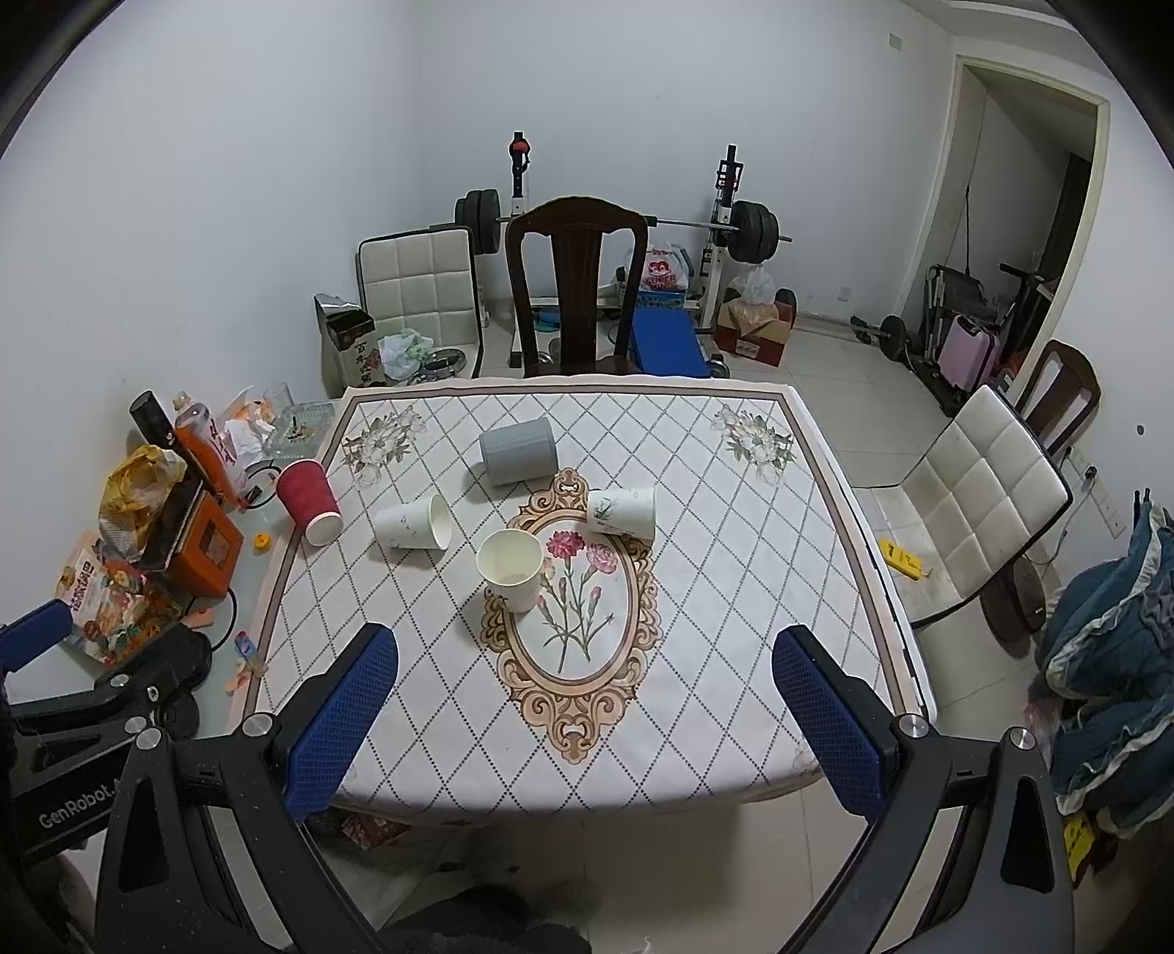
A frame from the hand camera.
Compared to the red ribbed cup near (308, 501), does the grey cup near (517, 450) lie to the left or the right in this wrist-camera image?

right

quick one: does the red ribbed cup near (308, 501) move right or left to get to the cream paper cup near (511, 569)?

right

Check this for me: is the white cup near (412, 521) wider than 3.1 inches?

no

